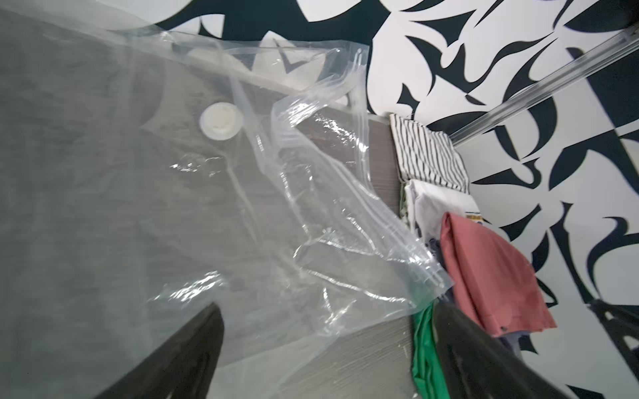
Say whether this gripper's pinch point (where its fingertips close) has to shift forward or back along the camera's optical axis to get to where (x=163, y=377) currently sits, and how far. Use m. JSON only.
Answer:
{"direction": "back", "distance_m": 0.031}

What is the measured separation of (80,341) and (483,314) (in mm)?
464

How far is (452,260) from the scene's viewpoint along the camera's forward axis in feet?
1.166

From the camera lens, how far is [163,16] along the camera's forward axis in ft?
0.999

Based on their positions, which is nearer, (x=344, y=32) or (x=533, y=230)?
(x=344, y=32)

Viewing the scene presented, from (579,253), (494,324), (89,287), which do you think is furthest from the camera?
(579,253)

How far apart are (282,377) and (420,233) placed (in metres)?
0.325

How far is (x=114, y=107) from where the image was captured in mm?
272

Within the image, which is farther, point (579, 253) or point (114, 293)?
point (579, 253)

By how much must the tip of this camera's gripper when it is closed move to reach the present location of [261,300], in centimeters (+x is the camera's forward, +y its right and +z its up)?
(19.0, -7.5, -7.5)

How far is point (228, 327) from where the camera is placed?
0.257 metres

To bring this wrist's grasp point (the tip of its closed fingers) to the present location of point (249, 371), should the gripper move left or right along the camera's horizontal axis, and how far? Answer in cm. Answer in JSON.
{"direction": "left", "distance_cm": 8.1}

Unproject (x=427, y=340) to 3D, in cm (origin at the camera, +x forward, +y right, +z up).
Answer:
(36.3, 17.5, -22.2)

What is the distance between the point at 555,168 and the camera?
1.816ft

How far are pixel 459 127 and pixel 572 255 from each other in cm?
40.9

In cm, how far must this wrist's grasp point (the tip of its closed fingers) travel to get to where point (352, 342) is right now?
28.6

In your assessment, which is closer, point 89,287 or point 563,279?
point 89,287

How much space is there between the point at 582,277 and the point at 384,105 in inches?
23.11

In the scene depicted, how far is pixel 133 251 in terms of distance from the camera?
23.6 centimetres

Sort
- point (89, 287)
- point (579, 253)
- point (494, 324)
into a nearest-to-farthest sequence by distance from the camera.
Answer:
point (89, 287)
point (494, 324)
point (579, 253)

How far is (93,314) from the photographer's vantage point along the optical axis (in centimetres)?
20.7

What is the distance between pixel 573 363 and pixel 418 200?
52.3 centimetres

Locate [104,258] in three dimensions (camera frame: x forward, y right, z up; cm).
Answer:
(22.3, -21.6, -5.9)

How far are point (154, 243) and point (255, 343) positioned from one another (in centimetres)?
15.8

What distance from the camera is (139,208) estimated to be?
0.251 m

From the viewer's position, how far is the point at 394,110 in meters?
0.569

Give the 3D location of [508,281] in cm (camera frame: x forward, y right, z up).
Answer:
(38.9, 32.8, -14.1)
